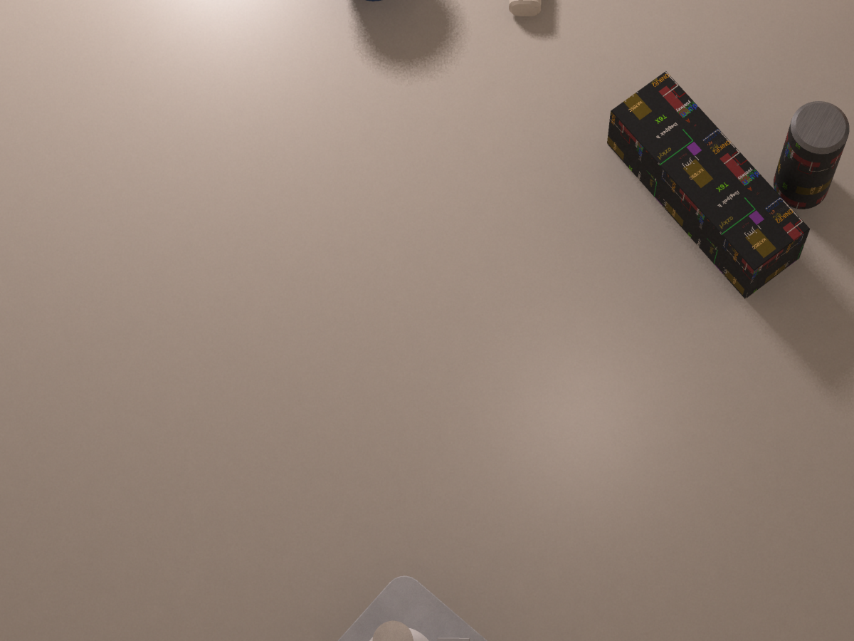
How far is the box at (706, 184) from where the picture was taken?
1.88 m.

Along the viewing direction, how far away is the can at (810, 154)?
1.83 m.

quick q: pixel (114, 128) under 0.8 m from the cam? Write 1 for yes and 0 for no.
0

